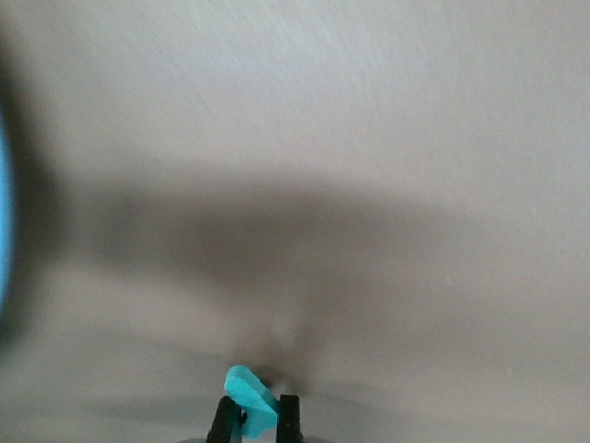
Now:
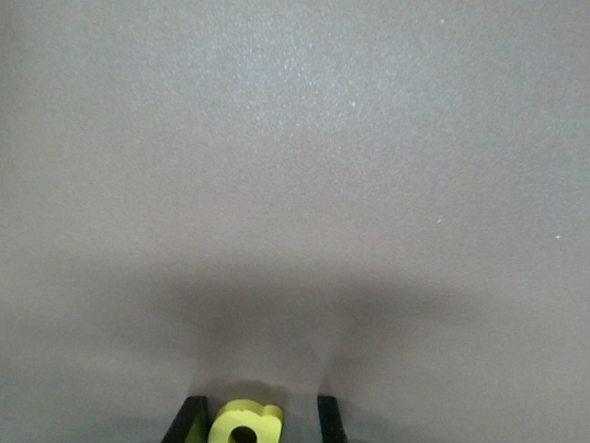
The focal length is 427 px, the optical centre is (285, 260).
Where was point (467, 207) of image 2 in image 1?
[532, 360]
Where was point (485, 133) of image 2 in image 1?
[555, 303]
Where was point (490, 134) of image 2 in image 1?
[559, 304]
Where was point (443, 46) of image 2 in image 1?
[529, 234]
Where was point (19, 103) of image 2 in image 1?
[137, 279]
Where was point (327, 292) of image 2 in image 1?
[408, 425]
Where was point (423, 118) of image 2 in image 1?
[504, 293]
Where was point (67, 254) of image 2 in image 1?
[182, 401]
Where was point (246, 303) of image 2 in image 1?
[339, 434]
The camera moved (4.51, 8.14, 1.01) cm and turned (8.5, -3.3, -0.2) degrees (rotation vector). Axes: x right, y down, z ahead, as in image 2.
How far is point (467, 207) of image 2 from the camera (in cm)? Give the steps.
In image 1: (532, 360)
Lens distortion: small
Corrected for the turn = (532, 360) rotated by (-8.5, 3.3, 0.2) degrees = (579, 436)
Parallax in y = 436 - 207 = 229 px
Pixels from centre = 436 - 260 = 176 px
Depth = (focal length · move down - pixels from centre · move ahead) / parallax = (427 · 8.14 - 176 · 1.01) / 229 = (3475.78 - 177.76) / 229 = 3298.02 / 229 = 14.4 cm
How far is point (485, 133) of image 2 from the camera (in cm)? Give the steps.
In image 1: (555, 303)
Lens distortion: small
Corrected for the turn = (555, 303) rotated by (-8.5, 3.3, 0.2) degrees = (599, 373)
Parallax in y = 373 - 133 = 240 px
Pixels from centre = 373 - 260 = 113 px
Depth = (focal length · move down - pixels from centre · move ahead) / parallax = (427 · 8.14 - 113 · 1.01) / 240 = (3475.78 - 114.13) / 240 = 3361.65 / 240 = 14.0 cm
